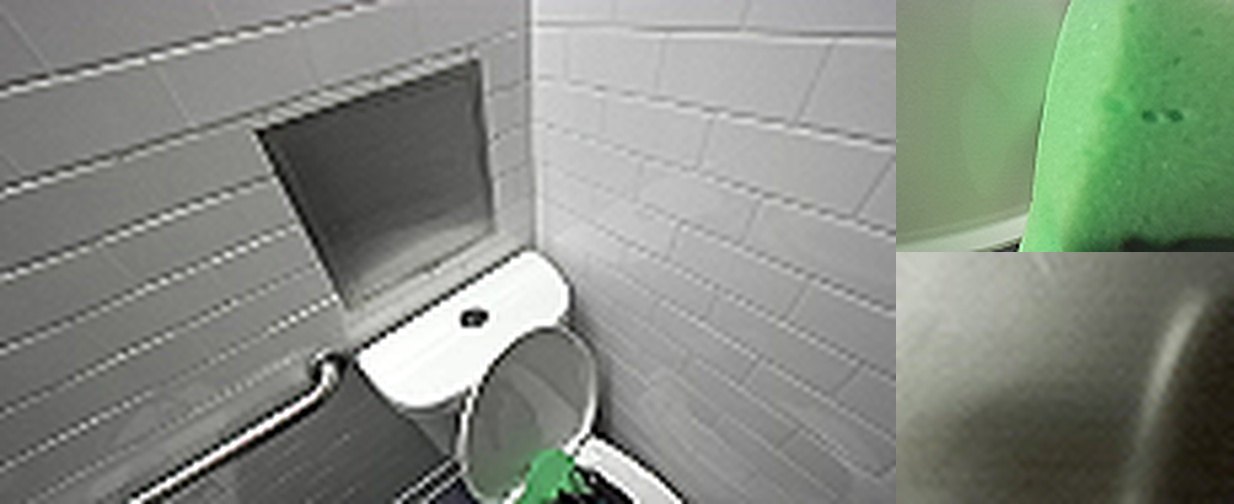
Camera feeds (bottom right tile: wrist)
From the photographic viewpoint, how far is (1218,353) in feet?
0.77

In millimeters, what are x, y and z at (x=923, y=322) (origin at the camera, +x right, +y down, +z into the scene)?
(-57, -22, 220)

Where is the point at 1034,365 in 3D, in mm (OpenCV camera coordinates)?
(-13, -5, 232)

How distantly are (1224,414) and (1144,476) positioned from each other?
4.2 centimetres

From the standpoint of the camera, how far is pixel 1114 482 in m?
0.24

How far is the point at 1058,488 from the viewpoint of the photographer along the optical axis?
0.23 m

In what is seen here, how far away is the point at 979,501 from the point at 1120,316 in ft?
0.32

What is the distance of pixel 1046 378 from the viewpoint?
233mm

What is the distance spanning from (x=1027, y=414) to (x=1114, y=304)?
0.06 metres

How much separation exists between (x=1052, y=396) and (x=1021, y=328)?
0.103ft

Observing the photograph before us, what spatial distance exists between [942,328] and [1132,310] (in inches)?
3.23

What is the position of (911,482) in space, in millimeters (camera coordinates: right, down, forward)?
(-63, 43, 220)

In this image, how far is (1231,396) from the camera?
8.84 inches

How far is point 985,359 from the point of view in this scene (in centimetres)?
22.7

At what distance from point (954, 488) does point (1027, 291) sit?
0.09 meters

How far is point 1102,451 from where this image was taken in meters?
0.24

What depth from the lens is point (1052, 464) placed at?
9.19 inches

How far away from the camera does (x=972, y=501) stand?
0.23m
